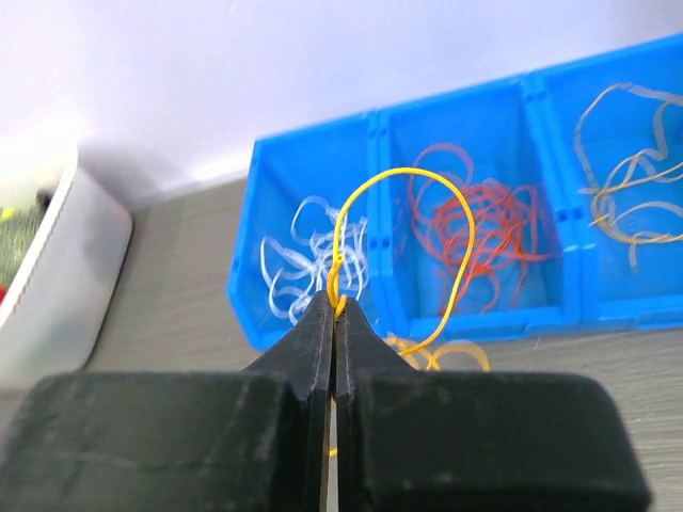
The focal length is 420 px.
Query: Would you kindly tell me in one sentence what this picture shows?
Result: The picture shows a gripper pinching a yellow rubber band in front of blue bins that hold bands sorted roughly by colour.
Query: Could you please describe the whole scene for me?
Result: A dark gripper is holding a yellow rubber band above a wooden-looking surface, with another yellow band or two lying beneath it. Behind it are joined blue bins holding white, red and yellowish bands, set against a pale wall. On the left is part of a white container with something green inside.
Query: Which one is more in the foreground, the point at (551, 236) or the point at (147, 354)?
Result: The point at (551, 236).
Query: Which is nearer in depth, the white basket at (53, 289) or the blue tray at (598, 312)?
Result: The blue tray.
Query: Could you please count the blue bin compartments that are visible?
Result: There are three blue bin compartments in view.
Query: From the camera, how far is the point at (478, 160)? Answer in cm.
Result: 48.8 centimeters.
